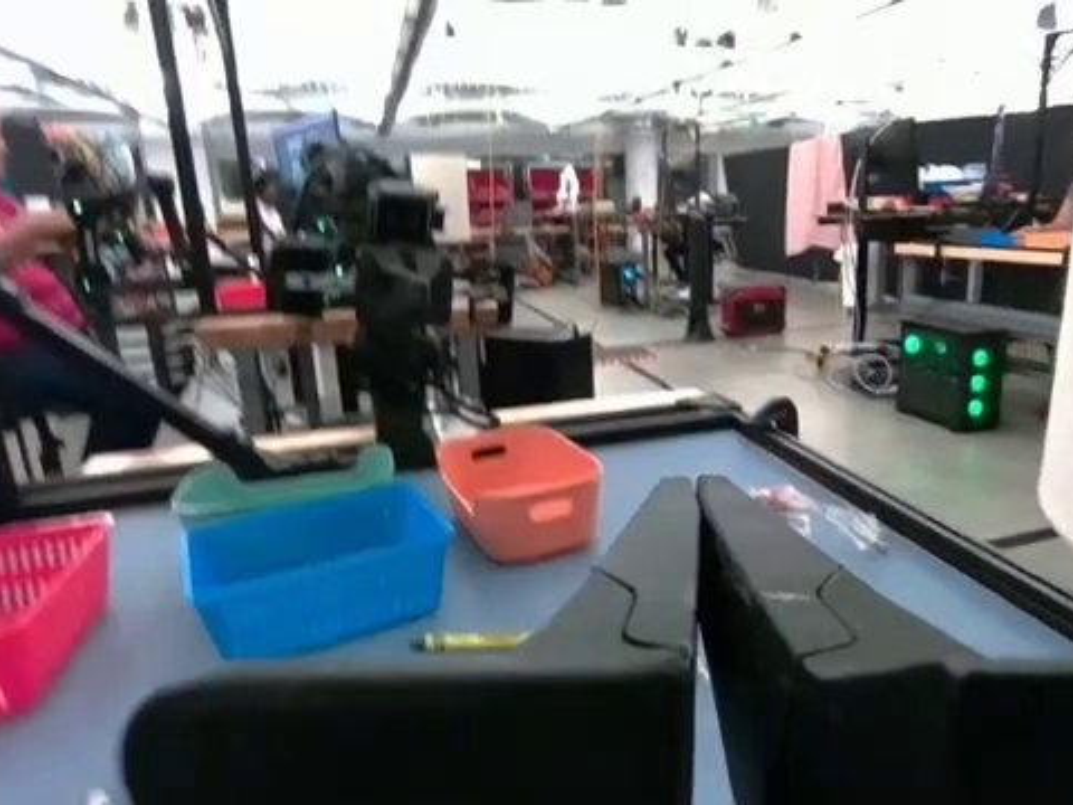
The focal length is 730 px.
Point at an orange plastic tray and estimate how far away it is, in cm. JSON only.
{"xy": [530, 493], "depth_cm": 51.8}
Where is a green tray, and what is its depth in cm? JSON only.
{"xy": [200, 495], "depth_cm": 56.1}
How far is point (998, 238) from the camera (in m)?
3.054
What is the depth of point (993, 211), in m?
3.221
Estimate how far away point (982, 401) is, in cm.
329.3
